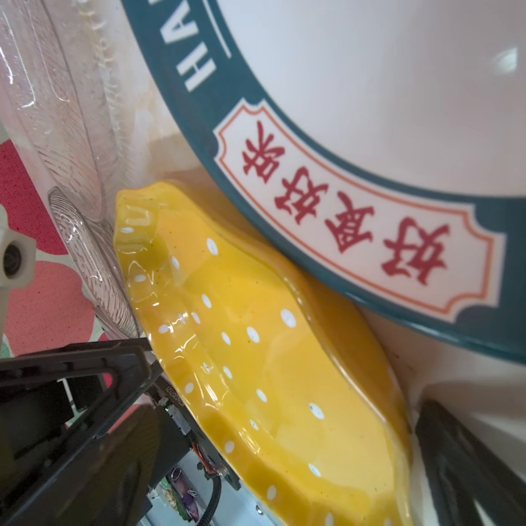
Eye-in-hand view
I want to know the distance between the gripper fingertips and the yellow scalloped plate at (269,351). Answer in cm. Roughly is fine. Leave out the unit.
4
